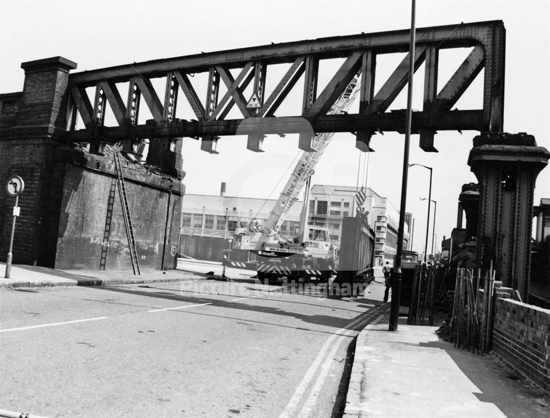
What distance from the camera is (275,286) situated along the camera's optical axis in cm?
2470

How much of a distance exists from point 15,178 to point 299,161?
1806 centimetres

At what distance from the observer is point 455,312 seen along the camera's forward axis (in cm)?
1034

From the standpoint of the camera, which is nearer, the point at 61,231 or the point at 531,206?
the point at 531,206

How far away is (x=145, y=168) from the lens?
2406cm

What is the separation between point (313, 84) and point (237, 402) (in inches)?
448

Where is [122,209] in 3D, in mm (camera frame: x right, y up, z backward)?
(-6546, -36, -21094)

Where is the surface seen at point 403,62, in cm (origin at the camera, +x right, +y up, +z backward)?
(352, 399, -1338)

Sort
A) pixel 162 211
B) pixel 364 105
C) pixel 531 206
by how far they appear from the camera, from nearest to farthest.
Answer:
pixel 531 206 → pixel 364 105 → pixel 162 211

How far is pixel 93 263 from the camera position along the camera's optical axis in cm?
2047

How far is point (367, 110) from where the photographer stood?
44.8ft

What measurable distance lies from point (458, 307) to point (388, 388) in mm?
4844

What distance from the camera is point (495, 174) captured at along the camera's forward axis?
11742 millimetres

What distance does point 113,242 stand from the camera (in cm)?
2153

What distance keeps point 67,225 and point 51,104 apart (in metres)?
4.81

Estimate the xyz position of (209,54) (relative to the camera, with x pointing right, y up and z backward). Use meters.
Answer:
(-2.16, 5.13, -16.25)

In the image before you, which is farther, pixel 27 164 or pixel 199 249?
pixel 199 249

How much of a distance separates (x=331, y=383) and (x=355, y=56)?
34.2ft

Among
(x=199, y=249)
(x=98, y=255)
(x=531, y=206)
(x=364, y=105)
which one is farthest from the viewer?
(x=199, y=249)

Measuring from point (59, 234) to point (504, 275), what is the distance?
15422mm

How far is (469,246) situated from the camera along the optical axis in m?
13.3

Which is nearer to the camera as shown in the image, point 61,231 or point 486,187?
point 486,187

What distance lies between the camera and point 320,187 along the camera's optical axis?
7738cm
